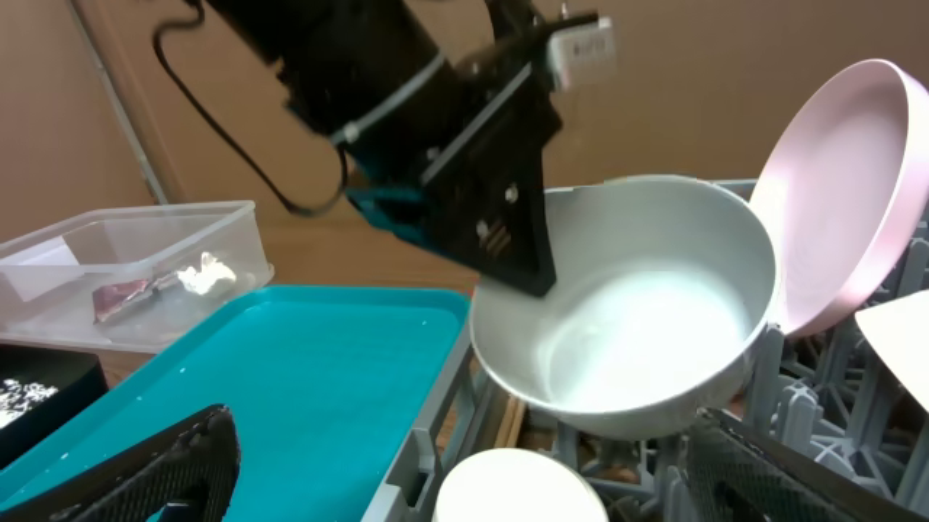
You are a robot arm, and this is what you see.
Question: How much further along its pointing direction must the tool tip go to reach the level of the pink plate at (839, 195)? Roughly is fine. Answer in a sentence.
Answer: Along the gripper's pointing direction, the pink plate lies ahead of the fingertips by 23 cm.

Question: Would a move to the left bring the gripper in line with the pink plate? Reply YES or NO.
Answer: NO

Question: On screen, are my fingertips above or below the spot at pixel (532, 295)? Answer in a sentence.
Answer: In the image, the fingertips are below the spot at pixel (532, 295).

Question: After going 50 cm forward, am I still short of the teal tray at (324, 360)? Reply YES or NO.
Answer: NO

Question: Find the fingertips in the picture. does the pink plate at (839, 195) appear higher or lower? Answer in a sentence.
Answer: In the picture, the pink plate at (839, 195) appears higher than the fingertips.

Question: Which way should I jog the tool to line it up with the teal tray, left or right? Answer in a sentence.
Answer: The lateral correction needed for the teal tray is to the left.

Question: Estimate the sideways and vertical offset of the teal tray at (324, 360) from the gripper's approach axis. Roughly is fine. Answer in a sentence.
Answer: To line the gripper up with the teal tray at (324, 360) in its own frame, it should move 13 cm to the left and 20 cm down.

